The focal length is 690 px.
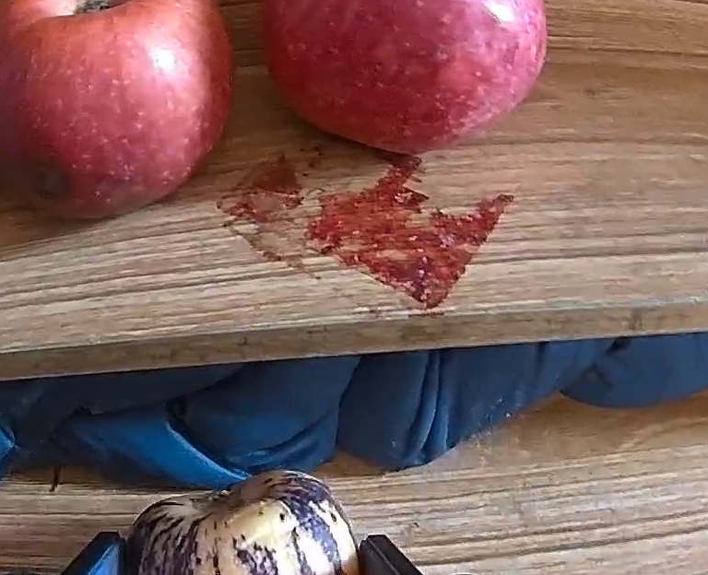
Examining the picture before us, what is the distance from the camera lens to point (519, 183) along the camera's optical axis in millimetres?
166

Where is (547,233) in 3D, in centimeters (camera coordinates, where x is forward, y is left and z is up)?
(15.6, -4.5, 1.3)

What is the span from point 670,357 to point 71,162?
6.49 inches

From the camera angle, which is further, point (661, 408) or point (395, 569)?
point (661, 408)

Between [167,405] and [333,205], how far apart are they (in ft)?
0.225

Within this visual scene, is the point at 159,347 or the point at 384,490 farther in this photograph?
the point at 384,490

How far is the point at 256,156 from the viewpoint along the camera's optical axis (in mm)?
177

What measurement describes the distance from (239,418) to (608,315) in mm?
97

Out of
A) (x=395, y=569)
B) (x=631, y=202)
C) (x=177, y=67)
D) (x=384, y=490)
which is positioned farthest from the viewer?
(x=384, y=490)

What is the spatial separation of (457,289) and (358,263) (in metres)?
0.023

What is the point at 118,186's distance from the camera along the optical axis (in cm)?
14.6

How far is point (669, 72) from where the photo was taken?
199 mm

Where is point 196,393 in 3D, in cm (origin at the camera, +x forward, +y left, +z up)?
(17.3, 4.0, -2.7)

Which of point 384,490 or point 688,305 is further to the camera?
point 384,490

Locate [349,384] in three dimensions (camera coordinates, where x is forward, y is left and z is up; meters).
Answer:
(0.179, 0.001, -0.025)

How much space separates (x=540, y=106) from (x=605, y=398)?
86 millimetres

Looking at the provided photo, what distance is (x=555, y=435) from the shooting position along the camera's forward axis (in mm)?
194

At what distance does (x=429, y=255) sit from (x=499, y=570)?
0.277 ft

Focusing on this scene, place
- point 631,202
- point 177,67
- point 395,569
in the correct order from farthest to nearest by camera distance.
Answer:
point 631,202 → point 177,67 → point 395,569

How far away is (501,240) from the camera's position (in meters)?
0.154

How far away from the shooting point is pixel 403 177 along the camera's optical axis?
0.169 m

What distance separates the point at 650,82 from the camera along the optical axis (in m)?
0.195

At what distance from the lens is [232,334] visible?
0.142 meters
